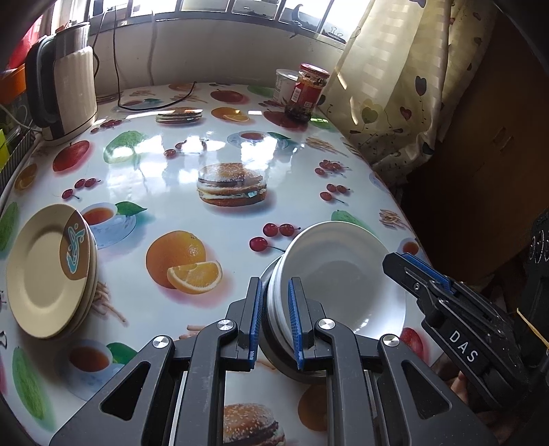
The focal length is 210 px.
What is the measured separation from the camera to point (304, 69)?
33.8 cm

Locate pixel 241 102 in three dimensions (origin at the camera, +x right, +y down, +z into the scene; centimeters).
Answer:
(-7.5, -30.6, 43.5)

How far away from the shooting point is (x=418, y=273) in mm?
122

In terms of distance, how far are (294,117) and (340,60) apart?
287 millimetres

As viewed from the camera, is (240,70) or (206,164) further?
(240,70)

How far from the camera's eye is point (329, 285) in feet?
0.514

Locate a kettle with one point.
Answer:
(65, 92)

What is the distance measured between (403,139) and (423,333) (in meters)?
0.598

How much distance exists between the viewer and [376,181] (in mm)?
384

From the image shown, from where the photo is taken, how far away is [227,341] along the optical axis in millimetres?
73

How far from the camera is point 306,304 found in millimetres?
92

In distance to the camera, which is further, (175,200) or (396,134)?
(396,134)

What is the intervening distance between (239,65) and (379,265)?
2.057ft

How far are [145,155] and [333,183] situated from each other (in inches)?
11.99

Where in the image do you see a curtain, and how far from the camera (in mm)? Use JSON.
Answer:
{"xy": [394, 85], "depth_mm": 409}

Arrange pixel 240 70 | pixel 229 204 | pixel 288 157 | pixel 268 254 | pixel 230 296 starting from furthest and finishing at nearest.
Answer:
pixel 240 70 > pixel 288 157 > pixel 229 204 > pixel 268 254 > pixel 230 296

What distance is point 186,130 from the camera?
31.8 cm

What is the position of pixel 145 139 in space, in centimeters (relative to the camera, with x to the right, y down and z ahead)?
(-21.2, -15.0, 28.1)

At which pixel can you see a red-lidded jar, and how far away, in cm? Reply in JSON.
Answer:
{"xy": [307, 92], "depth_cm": 37.4}

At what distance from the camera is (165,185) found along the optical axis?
24.3 cm

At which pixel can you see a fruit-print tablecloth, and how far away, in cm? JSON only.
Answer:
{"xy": [223, 144], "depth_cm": 31.9}
